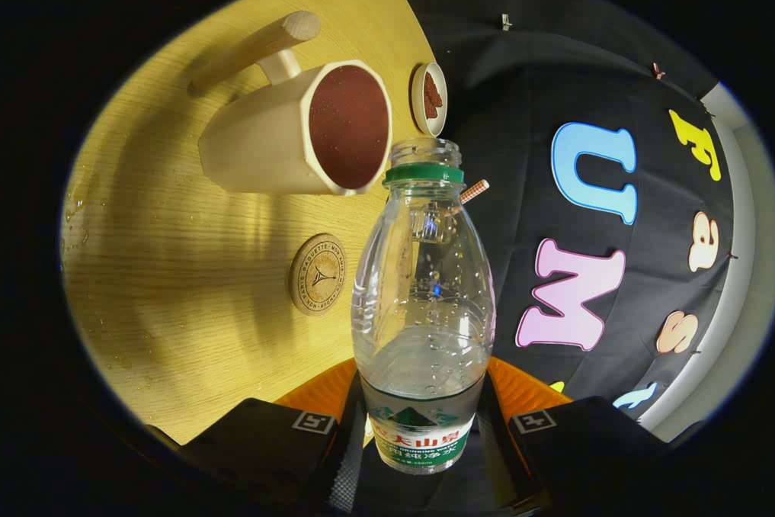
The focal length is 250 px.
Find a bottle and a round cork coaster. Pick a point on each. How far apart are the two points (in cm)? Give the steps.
Bottle: pixel (423, 306), depth ≈ 8.8 cm
Round cork coaster: pixel (318, 268), depth ≈ 23.8 cm
Gap in the image plane ≈ 10.8 cm
Depth gap = 23.8 − 8.8 = 15.0 cm
Distance = √(gap in the image plane² + depth gap²) = √(10.8² + 15.0²) = 18.5 cm
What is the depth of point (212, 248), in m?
0.13
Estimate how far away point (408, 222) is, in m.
0.09
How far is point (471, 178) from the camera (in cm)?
63.0
